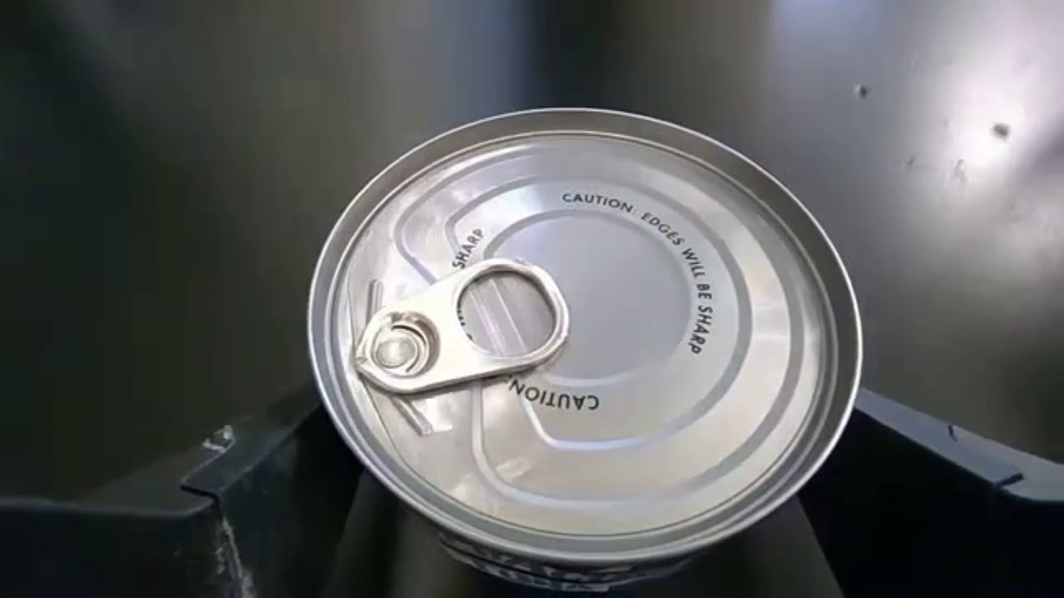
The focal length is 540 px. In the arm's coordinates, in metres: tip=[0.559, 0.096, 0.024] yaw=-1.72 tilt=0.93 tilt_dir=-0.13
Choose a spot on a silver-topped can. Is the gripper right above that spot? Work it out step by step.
Silver-topped can: at (582, 334)
Where the gripper would land: (581, 388)
Gap right in the image: about -0.001 m
Gap up in the image: about -0.002 m
Image right, in the arm's axes = (cos(yaw), sin(yaw)) = (cos(-1.72), sin(-1.72)) = (-0.149, -0.989)
Image up, in the arm's axes = (-sin(yaw), cos(yaw)) = (0.989, -0.149)
Move = gap right * image right + gap up * image up = -0.001 * (-0.149, -0.989) + (-0.002) * (0.989, -0.149) = (-0.002, 0.001) m
New position = tip + move = (0.559, 0.096) + (-0.002, 0.001) = (0.557, 0.097) m
Distance to move = sqrt((-0.002)^2 + 0.001^2) = 0.002 m
Lined up (within 0.02 m)? 0.002 < 0.02, so yes
